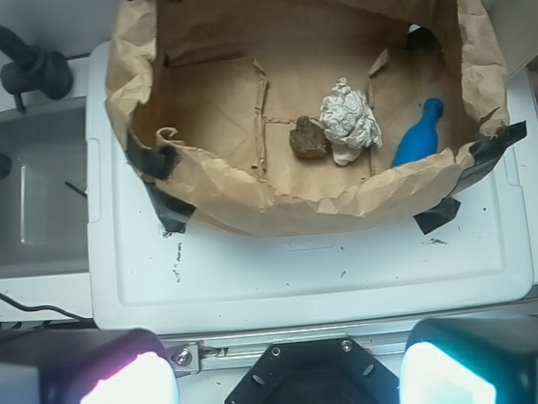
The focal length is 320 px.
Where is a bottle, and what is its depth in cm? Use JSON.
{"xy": [420, 135], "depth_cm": 27.2}
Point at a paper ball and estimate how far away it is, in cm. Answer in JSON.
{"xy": [350, 122], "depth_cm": 25.4}
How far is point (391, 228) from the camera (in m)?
0.292
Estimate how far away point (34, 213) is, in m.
0.343
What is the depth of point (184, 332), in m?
0.289
